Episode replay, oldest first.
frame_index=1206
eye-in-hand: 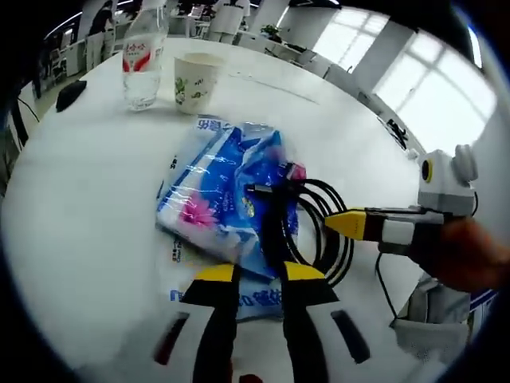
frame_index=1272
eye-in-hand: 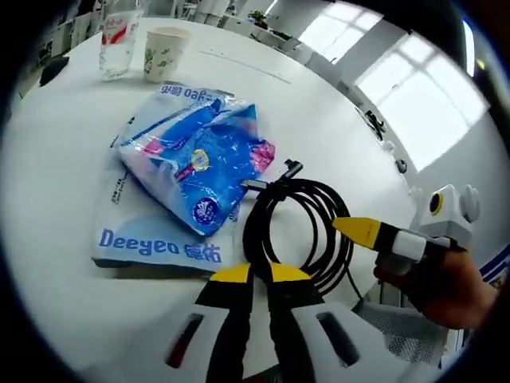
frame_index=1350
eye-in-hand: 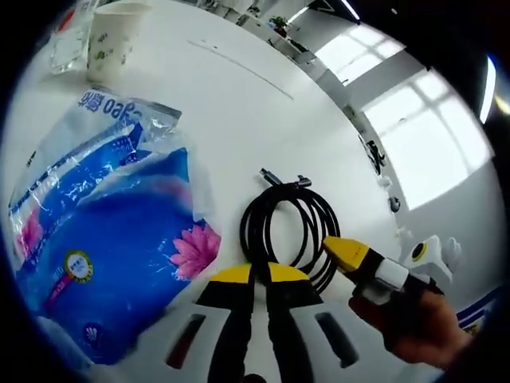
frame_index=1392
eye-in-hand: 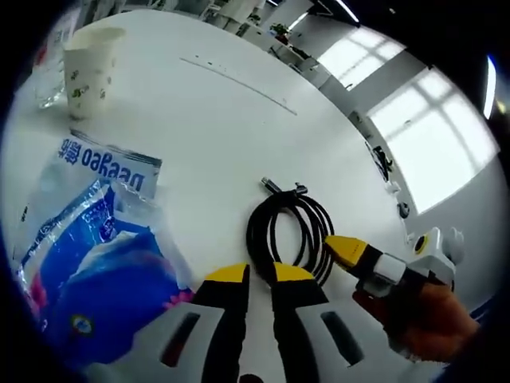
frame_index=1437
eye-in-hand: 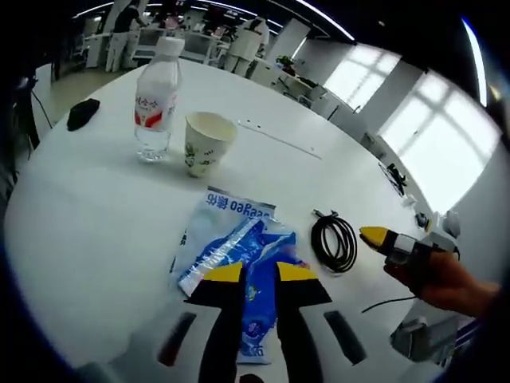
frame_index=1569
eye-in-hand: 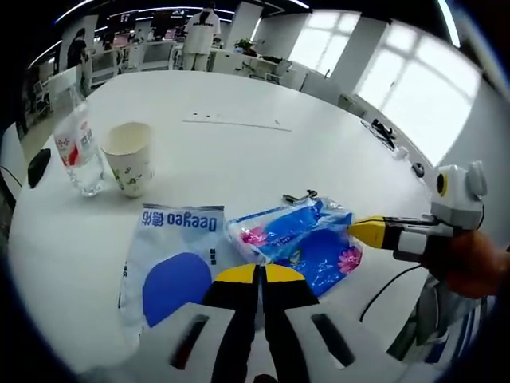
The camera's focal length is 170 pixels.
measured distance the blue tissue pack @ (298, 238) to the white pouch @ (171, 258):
130mm
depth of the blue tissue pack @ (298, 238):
149mm
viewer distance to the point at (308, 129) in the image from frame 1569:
507mm
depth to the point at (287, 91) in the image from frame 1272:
385mm
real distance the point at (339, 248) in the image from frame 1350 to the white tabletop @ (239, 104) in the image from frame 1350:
216mm
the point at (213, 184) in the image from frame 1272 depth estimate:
136mm
